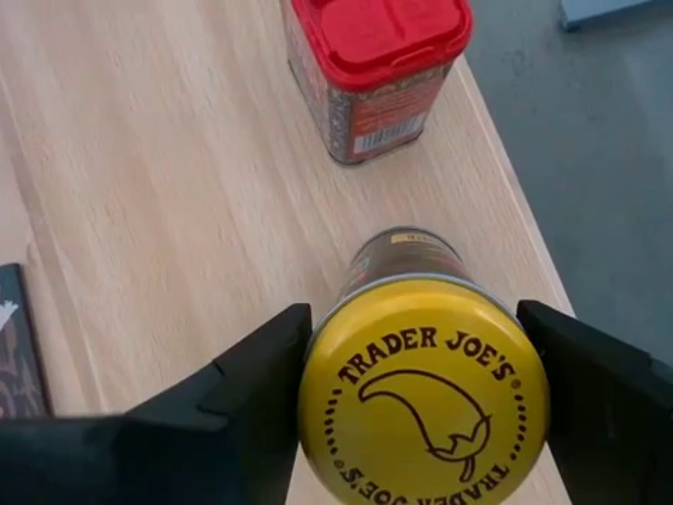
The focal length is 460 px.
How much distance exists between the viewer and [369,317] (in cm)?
8.4

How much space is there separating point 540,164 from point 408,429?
3.638 ft

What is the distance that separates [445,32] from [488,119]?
89 millimetres

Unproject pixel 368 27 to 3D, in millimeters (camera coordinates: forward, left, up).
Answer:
(132, -9, 65)

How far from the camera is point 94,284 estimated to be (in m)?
0.204

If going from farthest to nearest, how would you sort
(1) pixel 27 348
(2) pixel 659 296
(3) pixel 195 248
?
(2) pixel 659 296
(1) pixel 27 348
(3) pixel 195 248

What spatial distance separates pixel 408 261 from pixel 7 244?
0.354m

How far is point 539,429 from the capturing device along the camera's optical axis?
8.5cm

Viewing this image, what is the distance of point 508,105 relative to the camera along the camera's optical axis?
1076mm

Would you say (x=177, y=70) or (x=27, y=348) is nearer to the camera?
(x=177, y=70)

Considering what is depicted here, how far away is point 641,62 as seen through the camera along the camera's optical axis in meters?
1.082

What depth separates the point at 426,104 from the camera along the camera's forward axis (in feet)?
0.554

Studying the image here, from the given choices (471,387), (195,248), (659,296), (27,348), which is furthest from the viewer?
(659,296)

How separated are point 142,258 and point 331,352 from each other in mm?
146

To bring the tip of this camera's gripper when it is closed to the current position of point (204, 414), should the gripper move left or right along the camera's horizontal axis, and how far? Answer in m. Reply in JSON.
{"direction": "left", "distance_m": 0.036}

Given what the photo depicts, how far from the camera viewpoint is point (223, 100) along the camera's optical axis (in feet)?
0.701

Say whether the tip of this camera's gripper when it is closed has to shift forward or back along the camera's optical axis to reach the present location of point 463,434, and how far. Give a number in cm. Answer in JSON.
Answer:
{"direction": "back", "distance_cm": 2.2}

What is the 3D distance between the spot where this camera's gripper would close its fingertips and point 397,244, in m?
0.036

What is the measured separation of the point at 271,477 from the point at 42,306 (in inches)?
13.26

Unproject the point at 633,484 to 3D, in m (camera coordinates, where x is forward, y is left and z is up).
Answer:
(0.064, -0.043, -0.034)

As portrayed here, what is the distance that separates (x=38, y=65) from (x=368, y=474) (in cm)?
22.9

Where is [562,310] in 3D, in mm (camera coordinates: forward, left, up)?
(200, -102, -26)

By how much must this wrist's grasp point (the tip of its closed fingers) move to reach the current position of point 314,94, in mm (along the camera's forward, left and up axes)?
(68, 27, 78)

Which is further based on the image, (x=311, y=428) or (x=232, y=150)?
(x=232, y=150)

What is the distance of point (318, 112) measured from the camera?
188 mm

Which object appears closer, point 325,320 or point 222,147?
point 325,320

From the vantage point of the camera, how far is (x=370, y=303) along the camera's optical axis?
0.086m
